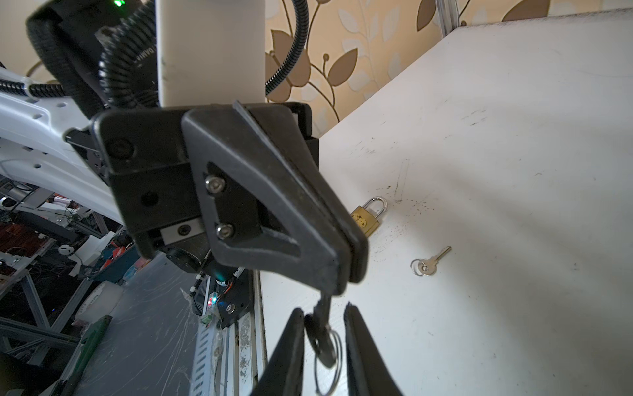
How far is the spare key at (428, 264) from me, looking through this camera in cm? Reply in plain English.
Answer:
Around 25.5 centimetres.
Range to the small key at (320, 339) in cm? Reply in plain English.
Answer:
Roughly 8.5 centimetres.
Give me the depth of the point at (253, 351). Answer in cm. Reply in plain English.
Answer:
It's 30.3 centimetres away.
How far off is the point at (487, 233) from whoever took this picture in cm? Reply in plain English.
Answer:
About 24.4 centimetres from the camera.
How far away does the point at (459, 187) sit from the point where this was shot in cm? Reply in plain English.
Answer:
29.7 centimetres, roughly.
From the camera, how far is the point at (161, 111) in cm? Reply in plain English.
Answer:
Approximately 8.2 centimetres.
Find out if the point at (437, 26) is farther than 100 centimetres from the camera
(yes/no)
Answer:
no
